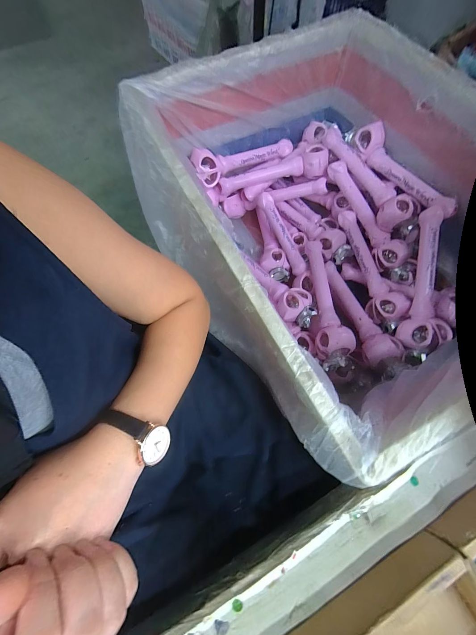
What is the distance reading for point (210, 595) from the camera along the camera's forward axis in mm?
277

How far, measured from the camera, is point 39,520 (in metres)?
0.17

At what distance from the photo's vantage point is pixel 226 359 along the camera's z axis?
0.43 meters

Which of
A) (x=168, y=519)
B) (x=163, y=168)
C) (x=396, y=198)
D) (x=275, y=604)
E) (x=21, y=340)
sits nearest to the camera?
(x=21, y=340)

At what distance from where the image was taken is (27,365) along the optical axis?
0.17 m

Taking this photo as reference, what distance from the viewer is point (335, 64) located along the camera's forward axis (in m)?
0.69

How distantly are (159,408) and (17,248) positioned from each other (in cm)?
15.8

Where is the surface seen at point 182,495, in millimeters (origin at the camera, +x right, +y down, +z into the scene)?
(-91, 291, 418)

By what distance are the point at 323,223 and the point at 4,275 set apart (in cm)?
82.4

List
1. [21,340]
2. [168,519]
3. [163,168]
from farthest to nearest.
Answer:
[163,168] > [168,519] > [21,340]

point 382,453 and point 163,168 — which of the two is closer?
point 382,453

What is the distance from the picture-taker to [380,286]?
700mm

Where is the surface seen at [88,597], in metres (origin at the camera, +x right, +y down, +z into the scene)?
(-0.086, 0.160, 0.147)

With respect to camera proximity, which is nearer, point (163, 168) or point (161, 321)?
point (161, 321)

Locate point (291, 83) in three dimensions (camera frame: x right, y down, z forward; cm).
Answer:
(14.3, -62.3, 68.0)

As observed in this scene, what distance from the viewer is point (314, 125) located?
793 millimetres

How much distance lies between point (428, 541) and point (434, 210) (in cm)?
65.5

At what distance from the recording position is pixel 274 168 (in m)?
0.77

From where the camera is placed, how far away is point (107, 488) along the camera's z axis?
0.632 ft

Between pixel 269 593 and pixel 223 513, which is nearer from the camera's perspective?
pixel 269 593

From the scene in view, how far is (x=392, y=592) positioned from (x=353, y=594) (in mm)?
42

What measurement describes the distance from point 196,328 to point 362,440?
0.762 feet

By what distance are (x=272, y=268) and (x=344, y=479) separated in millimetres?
572
